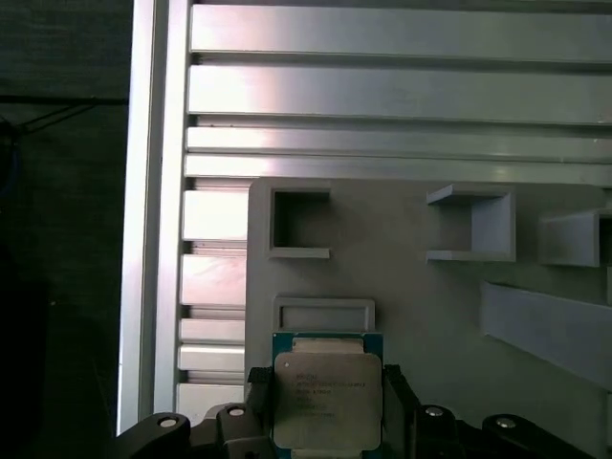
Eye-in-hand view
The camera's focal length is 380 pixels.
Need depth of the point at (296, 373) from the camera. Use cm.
14.9
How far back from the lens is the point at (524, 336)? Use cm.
18.5
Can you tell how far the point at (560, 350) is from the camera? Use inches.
6.3
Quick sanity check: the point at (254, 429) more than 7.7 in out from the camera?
Nope.
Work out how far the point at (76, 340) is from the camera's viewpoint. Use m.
1.073
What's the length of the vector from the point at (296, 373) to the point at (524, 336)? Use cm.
11.7
